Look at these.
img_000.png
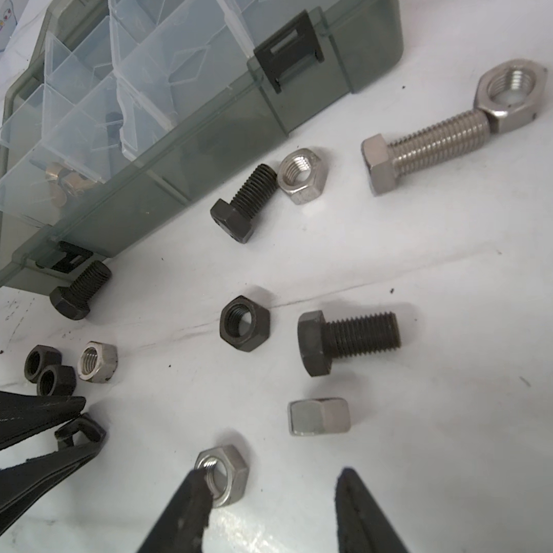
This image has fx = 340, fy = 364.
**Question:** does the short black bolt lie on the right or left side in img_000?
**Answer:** right

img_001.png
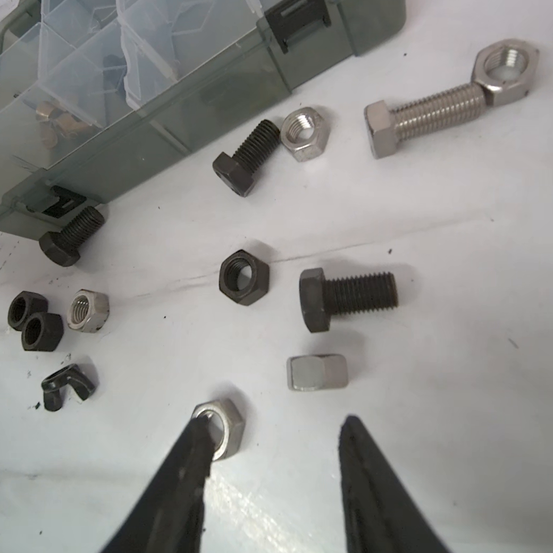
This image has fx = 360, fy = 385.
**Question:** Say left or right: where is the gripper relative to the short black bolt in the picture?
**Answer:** left

